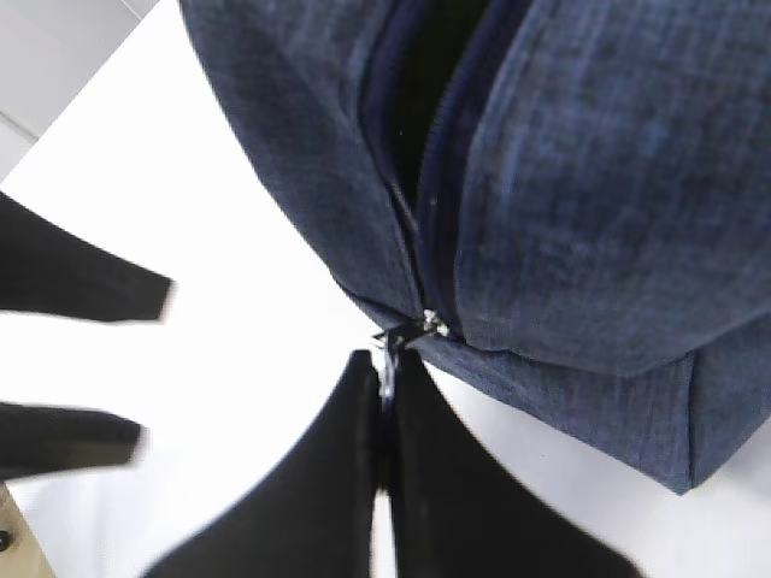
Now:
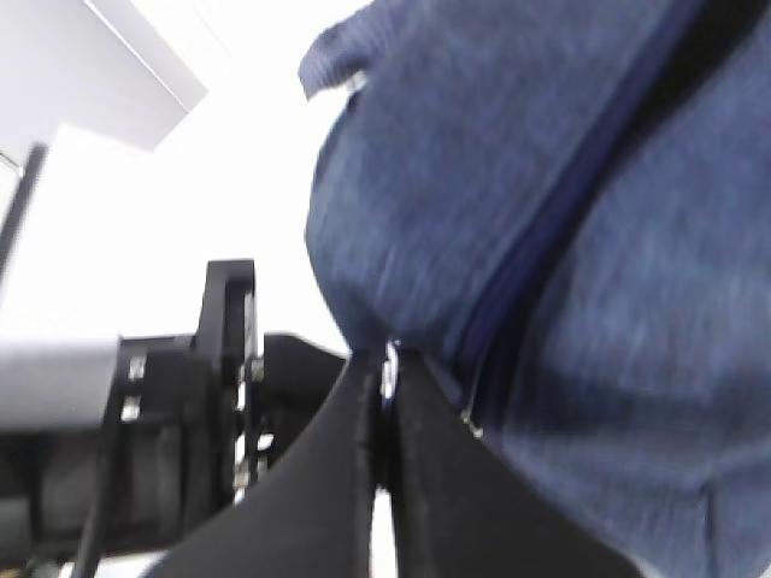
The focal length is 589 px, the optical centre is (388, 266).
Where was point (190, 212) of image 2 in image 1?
[135, 125]
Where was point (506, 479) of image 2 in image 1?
on the gripper
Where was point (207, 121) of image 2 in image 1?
[152, 26]
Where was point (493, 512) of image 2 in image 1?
on the gripper
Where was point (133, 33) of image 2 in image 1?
out of view
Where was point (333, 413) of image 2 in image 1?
on the gripper
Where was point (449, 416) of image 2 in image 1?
on the gripper
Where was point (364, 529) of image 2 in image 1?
on the gripper
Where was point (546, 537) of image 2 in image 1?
on the gripper
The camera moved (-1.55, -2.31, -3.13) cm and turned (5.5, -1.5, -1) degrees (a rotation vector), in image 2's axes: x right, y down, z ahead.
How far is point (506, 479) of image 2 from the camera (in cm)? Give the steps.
In image 1: it moves with the camera, so can't triangulate
Depth ~ 7.5 cm
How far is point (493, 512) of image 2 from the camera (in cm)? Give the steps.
In image 1: it moves with the camera, so can't triangulate
Depth ~ 6.7 cm
